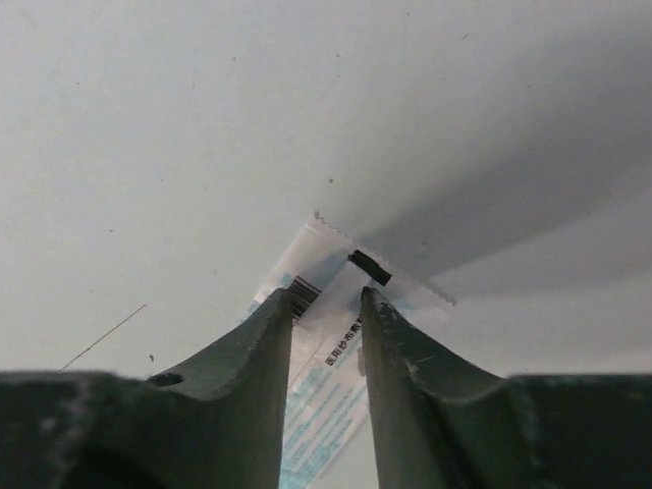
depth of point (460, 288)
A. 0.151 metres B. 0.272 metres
A
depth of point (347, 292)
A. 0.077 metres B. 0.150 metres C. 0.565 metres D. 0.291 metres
B
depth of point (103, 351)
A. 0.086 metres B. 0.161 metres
B
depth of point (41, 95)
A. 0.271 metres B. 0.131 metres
B
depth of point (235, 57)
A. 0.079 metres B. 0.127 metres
B
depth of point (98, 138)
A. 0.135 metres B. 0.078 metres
A
